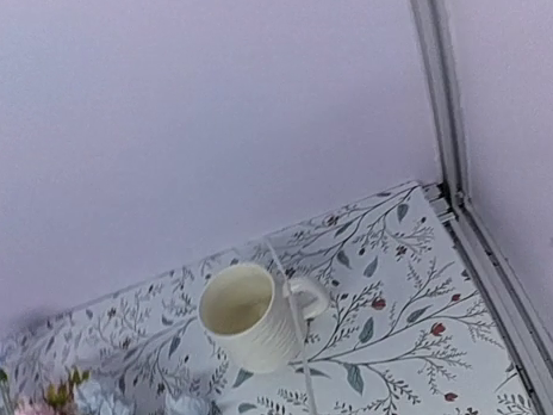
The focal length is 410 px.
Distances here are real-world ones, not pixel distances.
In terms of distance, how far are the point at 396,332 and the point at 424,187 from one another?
0.220 meters

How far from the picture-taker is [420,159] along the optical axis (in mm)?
510

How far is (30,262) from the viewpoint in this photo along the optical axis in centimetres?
55.4

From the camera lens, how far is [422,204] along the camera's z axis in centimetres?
49.9

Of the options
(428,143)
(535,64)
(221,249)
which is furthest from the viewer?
(221,249)

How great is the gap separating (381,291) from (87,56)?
40.9cm

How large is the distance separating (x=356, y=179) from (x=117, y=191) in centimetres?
31.0

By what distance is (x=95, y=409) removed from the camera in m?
0.368

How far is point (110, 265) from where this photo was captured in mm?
578

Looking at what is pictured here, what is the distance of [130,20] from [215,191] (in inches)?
9.26

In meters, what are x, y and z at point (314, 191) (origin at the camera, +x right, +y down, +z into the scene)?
(0.049, -0.021, 0.530)

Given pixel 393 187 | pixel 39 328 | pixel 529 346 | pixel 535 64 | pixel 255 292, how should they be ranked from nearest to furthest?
pixel 535 64, pixel 529 346, pixel 255 292, pixel 393 187, pixel 39 328

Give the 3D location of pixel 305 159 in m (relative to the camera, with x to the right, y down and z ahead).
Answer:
(0.035, -0.059, 0.494)

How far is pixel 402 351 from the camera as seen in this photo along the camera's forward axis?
379mm

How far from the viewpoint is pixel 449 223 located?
1.576ft

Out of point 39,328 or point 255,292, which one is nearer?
point 255,292

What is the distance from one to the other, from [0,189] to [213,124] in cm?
30.7

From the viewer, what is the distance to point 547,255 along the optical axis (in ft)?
1.063

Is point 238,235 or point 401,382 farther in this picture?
point 238,235

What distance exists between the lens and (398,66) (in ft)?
1.381

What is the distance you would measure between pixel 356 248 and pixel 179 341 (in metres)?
0.259

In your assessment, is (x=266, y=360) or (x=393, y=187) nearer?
(x=266, y=360)

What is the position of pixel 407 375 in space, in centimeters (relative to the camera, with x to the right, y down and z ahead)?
(12.7, 16.4, 36.0)
